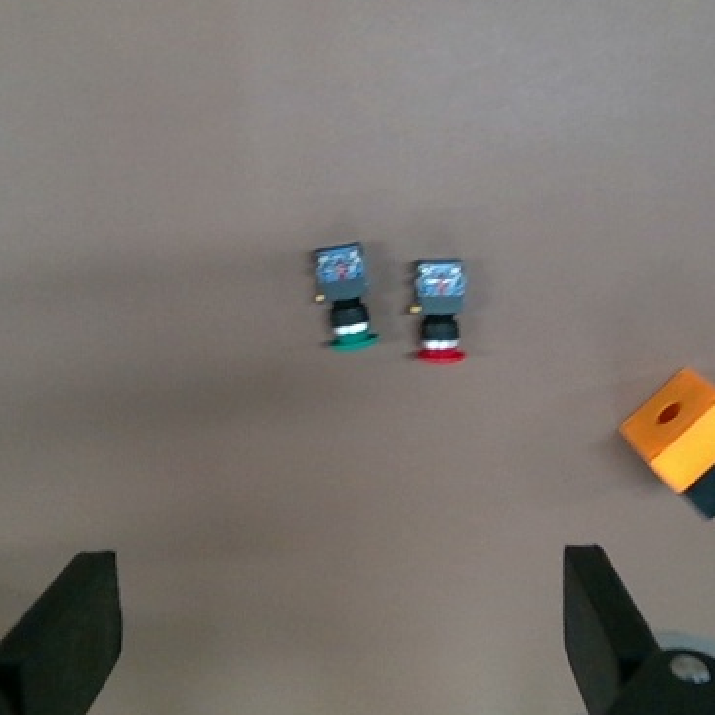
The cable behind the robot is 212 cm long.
Tell me the along-axis distance from the gripper's tips to the orange box located at <678, 424>. Use inches. Round it. Format: JSON
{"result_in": 15}
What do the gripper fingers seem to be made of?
They look like they are made of dark plastic or coated metal.
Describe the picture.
Two small push-button-like parts, one with a green end and one with a red end, sit on a plain grey-brown surface, with an orange block-like object at the right and dark gripper fingers at the bottom corners.
How far do the fingertips need to slide left or right to match up with the orange box located at <678, 424> in inches? Round it. Format: JSON Count right as positive.
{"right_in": 9}
Fingertips to the red button located at <440, 329>: how far in inches? Round it. Format: JSON
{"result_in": 16}
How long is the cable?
The cable is 212 cm long.
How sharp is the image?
Somewhat soft and grainy.
